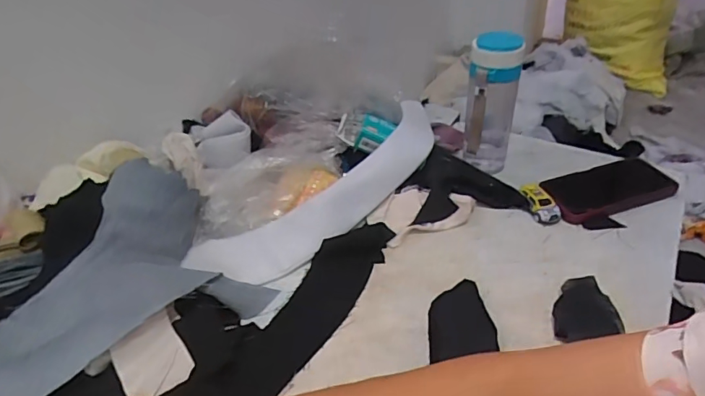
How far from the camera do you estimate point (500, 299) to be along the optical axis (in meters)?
0.519

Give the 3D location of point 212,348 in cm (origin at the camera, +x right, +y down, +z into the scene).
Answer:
(-13.1, 14.1, 45.9)

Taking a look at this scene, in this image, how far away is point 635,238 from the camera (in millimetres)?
583

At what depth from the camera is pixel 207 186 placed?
1.986 feet

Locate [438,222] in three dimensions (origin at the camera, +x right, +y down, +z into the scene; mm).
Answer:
(106, 30, 610)

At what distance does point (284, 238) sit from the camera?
22.07 inches

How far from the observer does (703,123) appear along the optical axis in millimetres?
1520

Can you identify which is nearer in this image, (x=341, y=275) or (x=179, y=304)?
(x=179, y=304)

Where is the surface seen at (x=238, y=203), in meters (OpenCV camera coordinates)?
(-0.141, 0.007, 0.608)

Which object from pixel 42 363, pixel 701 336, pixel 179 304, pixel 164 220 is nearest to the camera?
pixel 701 336

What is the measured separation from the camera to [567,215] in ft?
1.976

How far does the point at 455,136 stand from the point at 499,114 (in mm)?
129

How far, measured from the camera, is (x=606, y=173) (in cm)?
66.4

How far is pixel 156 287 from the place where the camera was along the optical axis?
45.3 centimetres

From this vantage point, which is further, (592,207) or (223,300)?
(592,207)

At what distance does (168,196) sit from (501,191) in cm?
40.7

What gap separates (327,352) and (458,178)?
30.5cm

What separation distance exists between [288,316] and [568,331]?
0.282m

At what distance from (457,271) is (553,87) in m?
1.027

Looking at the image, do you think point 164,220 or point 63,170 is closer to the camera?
point 164,220

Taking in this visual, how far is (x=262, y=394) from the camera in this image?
432mm

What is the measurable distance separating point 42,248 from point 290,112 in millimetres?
374

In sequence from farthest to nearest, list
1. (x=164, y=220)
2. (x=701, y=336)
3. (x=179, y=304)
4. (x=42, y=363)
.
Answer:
(x=164, y=220) > (x=179, y=304) > (x=42, y=363) > (x=701, y=336)
